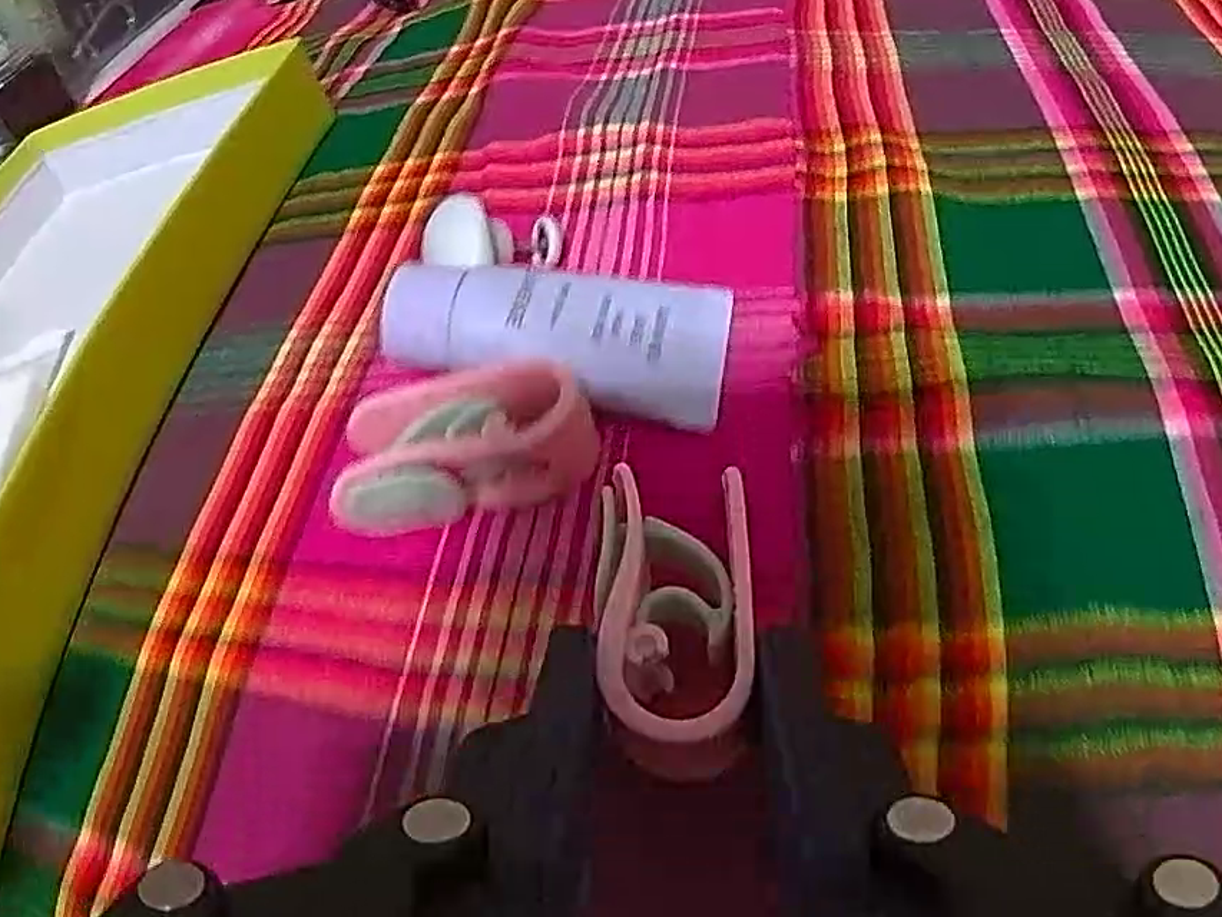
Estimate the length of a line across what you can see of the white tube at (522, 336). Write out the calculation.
True size ≈ 6.9 cm
Opposite edges: (380, 317), (725, 363)
Size in pixels = √((725 − 380)² + (363 − 317)²) = 348 px
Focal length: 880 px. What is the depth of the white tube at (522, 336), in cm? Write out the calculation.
Depth = focal length × true size ÷ size in pixels = 880 × 6.9 ÷ 348 = 17.4 cm
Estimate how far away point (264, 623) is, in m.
0.15
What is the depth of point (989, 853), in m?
0.07
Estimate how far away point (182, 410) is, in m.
0.20
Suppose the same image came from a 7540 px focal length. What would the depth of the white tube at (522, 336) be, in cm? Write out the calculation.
Depth = focal length × true size ÷ size in pixels = 7540 × 6.9 ÷ 348 = 149.5 cm
